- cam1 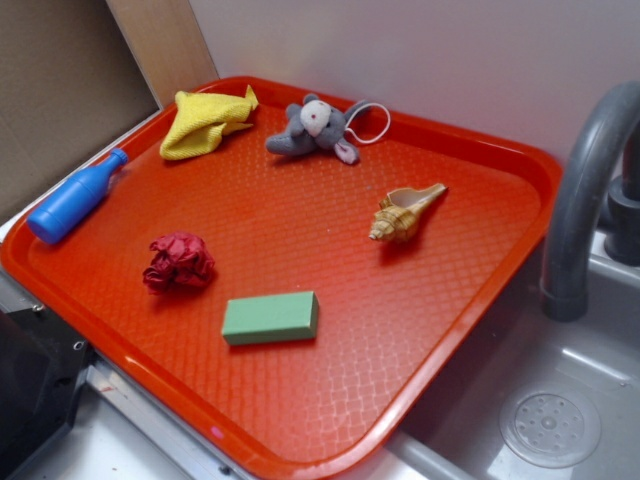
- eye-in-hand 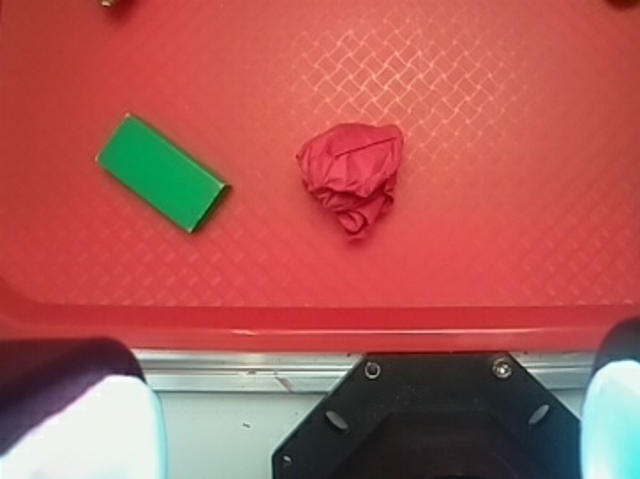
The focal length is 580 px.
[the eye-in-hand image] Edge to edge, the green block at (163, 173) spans 3.2 centimeters.
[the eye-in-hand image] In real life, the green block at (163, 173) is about 6.3 centimeters long.
